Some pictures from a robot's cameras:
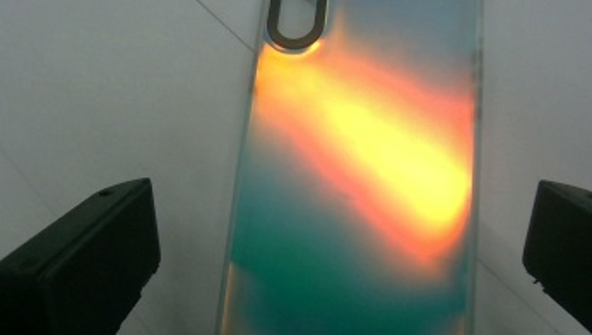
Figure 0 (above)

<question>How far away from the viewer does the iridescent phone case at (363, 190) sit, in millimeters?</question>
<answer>It's roughly 122 millimetres from the lens.</answer>
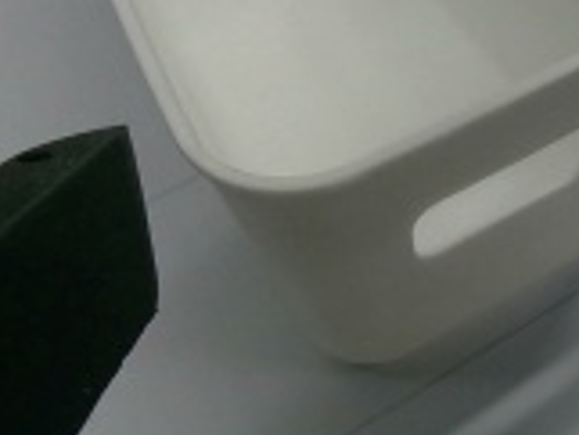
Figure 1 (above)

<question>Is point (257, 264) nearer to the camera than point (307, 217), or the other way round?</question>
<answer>point (307, 217)</answer>
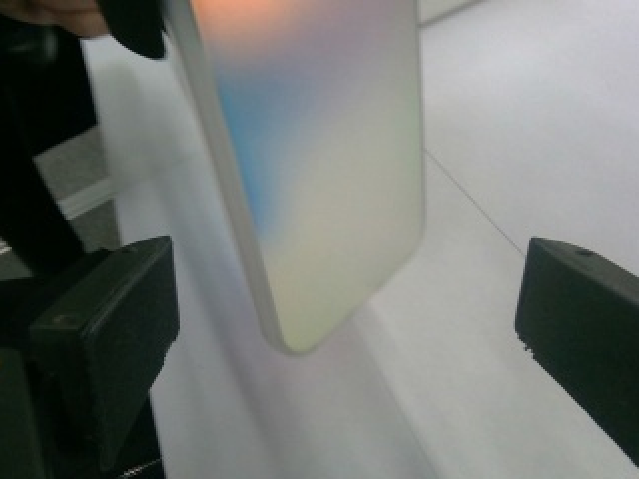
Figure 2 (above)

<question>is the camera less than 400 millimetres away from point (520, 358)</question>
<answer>yes</answer>
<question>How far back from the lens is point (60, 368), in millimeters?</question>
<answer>Close to 55 millimetres.</answer>
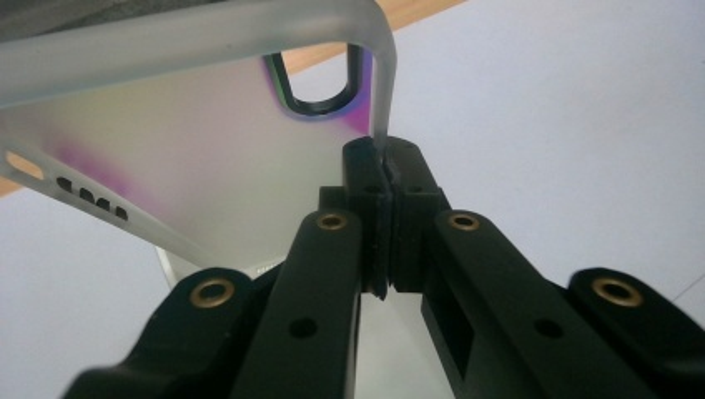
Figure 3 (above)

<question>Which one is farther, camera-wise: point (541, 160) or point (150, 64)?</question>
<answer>That's point (541, 160).</answer>
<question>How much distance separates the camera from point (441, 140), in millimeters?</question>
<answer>Approximately 286 millimetres.</answer>
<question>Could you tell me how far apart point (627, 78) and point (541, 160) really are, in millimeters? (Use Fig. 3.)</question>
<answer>approx 131 millimetres</answer>
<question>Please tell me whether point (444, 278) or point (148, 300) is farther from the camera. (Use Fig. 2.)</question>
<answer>I'd go with point (444, 278).</answer>
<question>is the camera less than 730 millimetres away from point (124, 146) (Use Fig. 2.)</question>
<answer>yes</answer>
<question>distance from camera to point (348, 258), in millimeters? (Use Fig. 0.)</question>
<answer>Maybe 118 millimetres.</answer>
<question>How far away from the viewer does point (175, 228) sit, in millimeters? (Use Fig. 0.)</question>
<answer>That's 127 millimetres.</answer>
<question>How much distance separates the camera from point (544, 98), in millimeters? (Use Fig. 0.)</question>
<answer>It's 122 millimetres away.</answer>
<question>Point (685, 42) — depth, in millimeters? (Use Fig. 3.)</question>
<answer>I'd say 342 millimetres.</answer>
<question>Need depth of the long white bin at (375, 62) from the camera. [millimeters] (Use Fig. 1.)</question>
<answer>I'd say 252 millimetres.</answer>
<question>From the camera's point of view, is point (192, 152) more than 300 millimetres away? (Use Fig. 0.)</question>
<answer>no</answer>
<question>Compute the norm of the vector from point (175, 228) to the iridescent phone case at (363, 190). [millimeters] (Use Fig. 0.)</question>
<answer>They're about 65 millimetres apart.</answer>
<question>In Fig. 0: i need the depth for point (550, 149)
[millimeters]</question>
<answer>It's 119 millimetres away.</answer>
